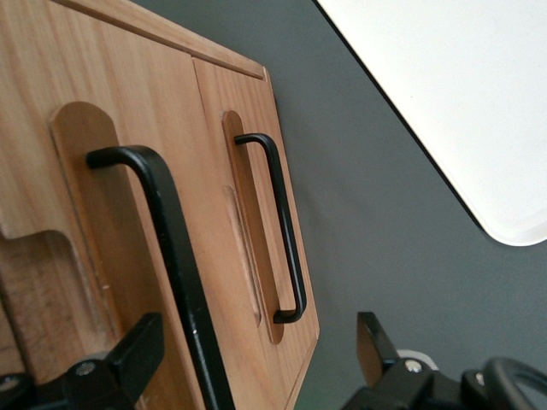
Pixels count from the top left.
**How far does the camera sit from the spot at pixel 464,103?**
The spot at pixel 464,103 sits about 32.0 cm away.

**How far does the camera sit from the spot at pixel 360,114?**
The spot at pixel 360,114 sits about 35.6 cm away.

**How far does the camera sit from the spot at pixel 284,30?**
The spot at pixel 284,30 sits about 36.3 cm away.

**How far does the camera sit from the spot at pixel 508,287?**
The spot at pixel 508,287 sits about 34.5 cm away.

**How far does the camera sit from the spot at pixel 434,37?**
The spot at pixel 434,37 sits about 31.6 cm away.

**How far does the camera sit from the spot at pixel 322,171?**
The spot at pixel 322,171 sits about 38.4 cm away.

